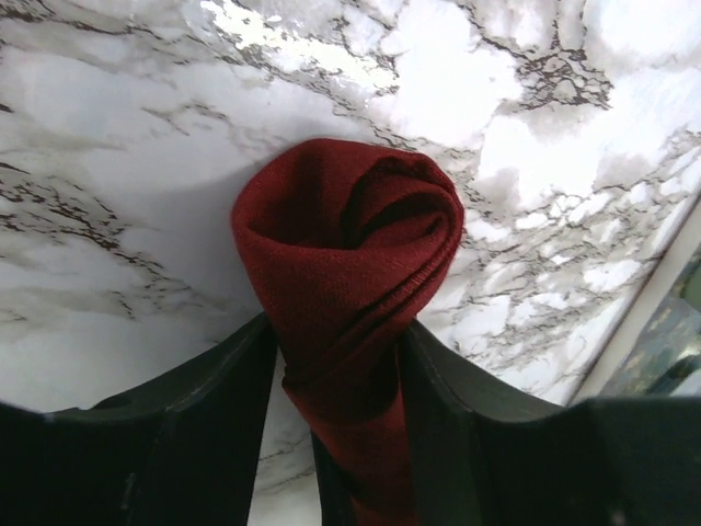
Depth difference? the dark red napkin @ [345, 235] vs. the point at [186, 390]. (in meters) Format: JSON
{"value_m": 0.05}
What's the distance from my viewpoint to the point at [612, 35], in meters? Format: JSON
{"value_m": 0.17}
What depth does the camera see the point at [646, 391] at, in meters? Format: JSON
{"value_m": 0.48}
